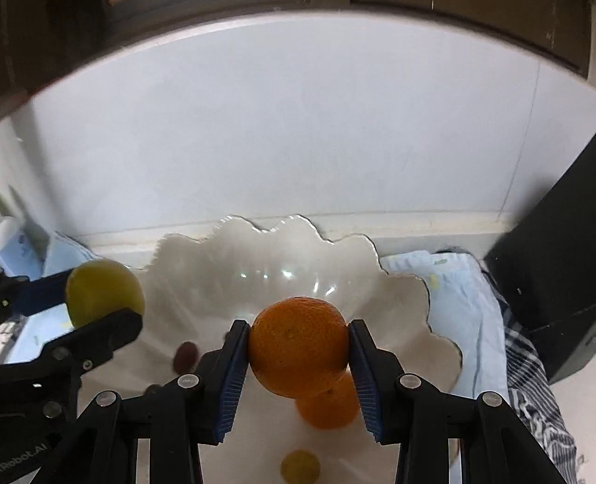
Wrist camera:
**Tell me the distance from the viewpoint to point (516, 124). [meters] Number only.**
0.206

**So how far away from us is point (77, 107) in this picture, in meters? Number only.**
0.188

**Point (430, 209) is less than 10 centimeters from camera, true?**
No

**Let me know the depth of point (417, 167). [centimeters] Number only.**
24.9

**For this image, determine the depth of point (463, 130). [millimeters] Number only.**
219

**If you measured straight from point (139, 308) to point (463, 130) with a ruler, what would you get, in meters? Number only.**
0.286

